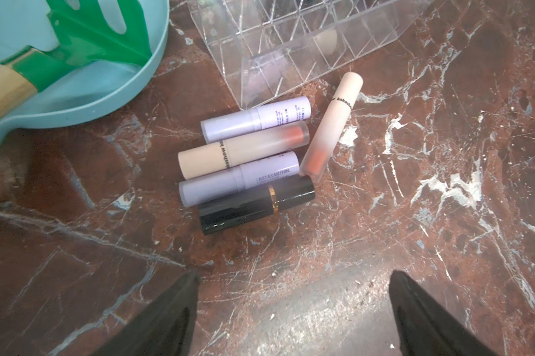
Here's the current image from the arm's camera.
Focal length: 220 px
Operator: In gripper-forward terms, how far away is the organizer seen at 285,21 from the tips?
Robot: Looks like 16.3 centimeters.
